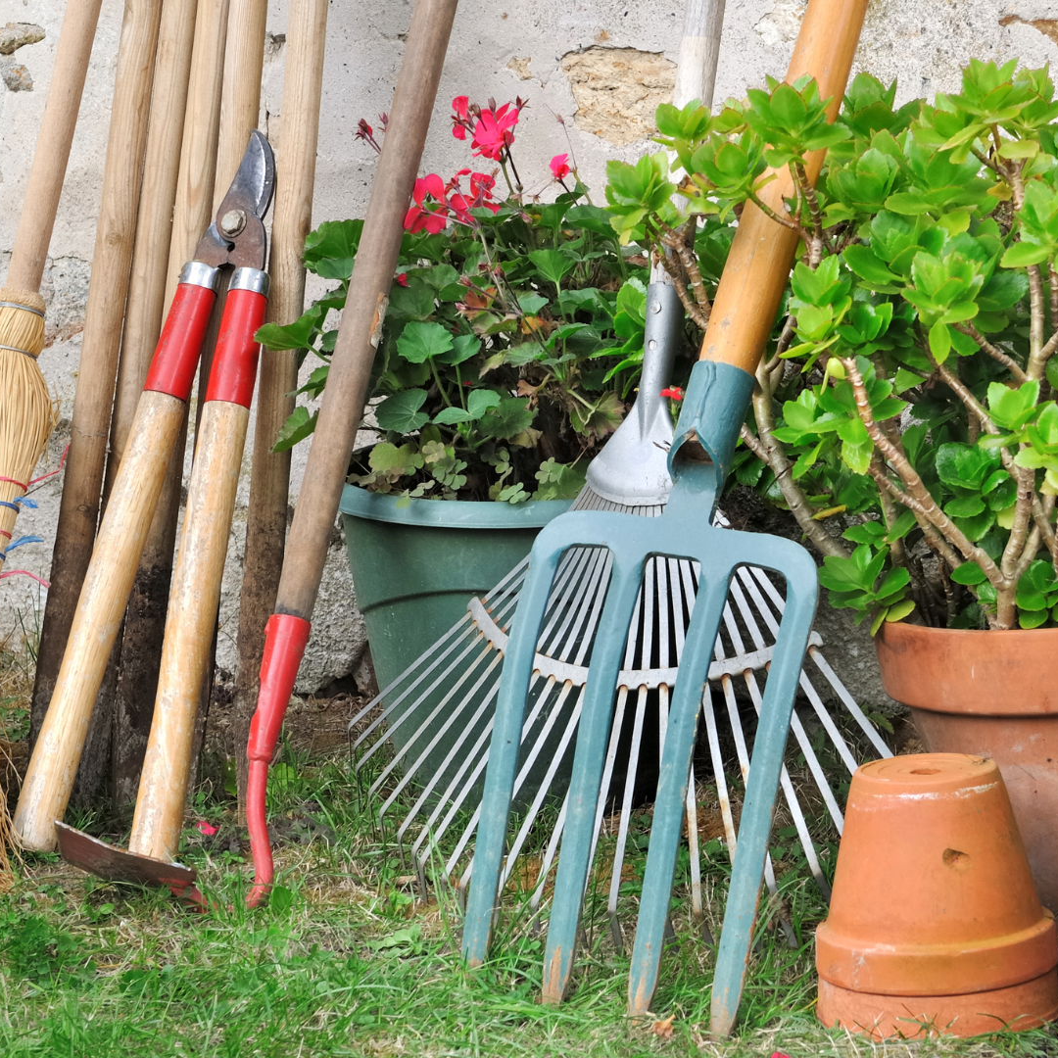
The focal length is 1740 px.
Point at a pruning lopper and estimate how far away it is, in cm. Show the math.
Pixel: (194, 545)
Opposite edges: (93, 872), (257, 132)
Size in the image = √((257 - 93)² + (872 - 132)²) = 758 px
Actual size ≈ 55.4 cm
Distance from the camera = focal length × actual size / size in the image = 1740 × 55.4 / 758 = 127.2 cm
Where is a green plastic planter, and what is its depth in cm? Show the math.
Pixel: (429, 563)
Opposite edges: (360, 608), (563, 500)
Size in the image = √((563 - 360)² + (608 - 500)²) = 230 px
Actual size ≈ 18.1 cm
Distance from the camera = focal length × actual size / size in the image = 1740 × 18.1 / 230 = 136.9 cm
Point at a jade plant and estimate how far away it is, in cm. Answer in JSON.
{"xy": [1026, 337], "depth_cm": 116.6}
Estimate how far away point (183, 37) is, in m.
1.378
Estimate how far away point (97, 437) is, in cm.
135.6
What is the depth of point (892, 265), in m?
1.053
